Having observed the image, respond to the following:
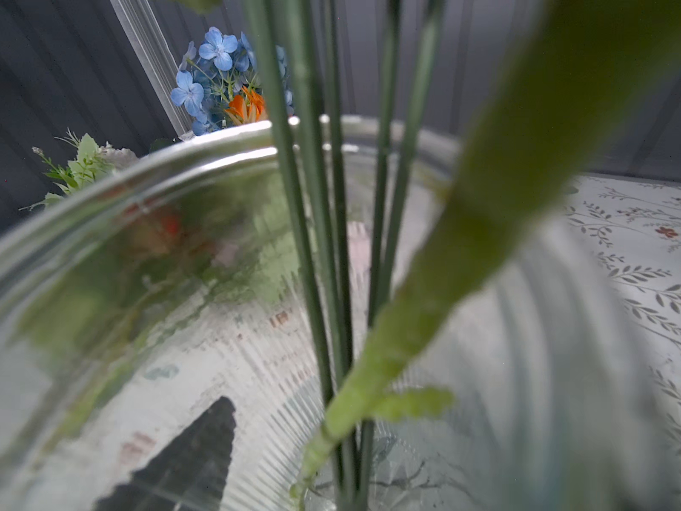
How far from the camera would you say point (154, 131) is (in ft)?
2.085

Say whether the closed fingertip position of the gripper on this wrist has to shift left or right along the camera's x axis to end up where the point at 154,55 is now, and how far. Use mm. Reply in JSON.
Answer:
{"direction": "left", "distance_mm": 377}

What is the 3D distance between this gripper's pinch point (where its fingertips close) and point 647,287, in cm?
28.3

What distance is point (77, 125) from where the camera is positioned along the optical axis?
0.524 metres

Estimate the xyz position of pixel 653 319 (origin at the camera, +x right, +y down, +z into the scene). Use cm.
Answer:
(24.0, 4.5, 20.9)

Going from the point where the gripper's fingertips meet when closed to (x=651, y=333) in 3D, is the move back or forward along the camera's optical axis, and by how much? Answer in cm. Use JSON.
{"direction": "forward", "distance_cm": 10.6}

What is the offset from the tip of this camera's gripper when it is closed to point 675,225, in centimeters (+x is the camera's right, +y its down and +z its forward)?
(32.3, -7.6, 16.9)

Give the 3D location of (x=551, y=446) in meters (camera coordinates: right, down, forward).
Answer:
(0.051, 0.043, 0.068)

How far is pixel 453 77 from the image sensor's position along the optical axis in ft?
1.210

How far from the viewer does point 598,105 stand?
0.040m

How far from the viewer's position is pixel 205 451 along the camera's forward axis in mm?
76

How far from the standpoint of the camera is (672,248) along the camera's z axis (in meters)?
0.248

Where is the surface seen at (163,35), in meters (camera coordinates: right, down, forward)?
(-0.349, -0.404, 0.573)

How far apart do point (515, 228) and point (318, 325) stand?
0.198 feet

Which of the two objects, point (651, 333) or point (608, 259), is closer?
point (651, 333)

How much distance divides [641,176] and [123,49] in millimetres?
858

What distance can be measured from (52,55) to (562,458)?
749mm

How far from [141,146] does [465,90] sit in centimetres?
63.5

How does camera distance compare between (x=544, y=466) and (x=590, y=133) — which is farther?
(x=544, y=466)

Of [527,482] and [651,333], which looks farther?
[651,333]

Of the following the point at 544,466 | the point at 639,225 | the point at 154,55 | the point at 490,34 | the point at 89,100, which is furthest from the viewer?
the point at 154,55

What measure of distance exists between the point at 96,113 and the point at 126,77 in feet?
0.294

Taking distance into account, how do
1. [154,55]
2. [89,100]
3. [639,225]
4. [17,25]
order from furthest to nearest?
[154,55]
[89,100]
[17,25]
[639,225]

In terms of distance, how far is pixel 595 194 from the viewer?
312 millimetres

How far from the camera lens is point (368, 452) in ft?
0.314

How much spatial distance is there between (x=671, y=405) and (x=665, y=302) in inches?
3.34

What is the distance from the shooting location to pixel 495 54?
0.332 m
